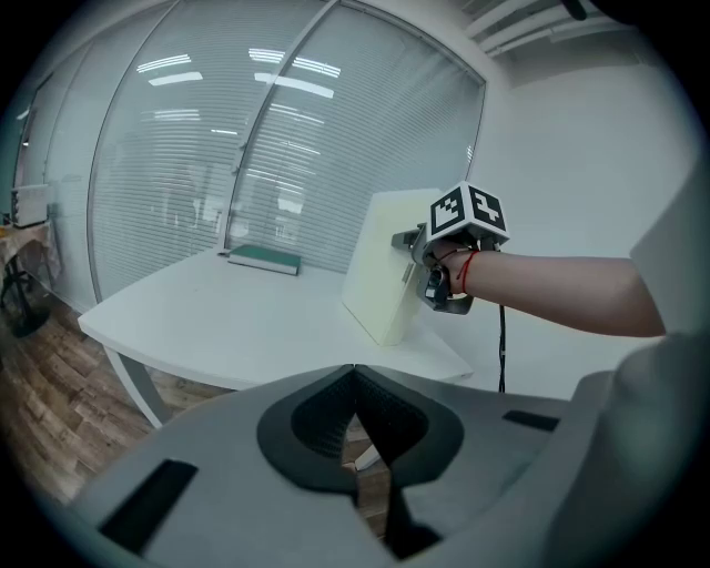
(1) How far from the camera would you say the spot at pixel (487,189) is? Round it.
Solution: Somewhere near 72 cm.
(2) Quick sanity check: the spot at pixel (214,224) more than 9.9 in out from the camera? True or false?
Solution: true
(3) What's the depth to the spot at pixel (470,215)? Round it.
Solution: 15 cm from the camera.
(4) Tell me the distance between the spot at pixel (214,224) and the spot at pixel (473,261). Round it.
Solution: I'd say 88 cm.
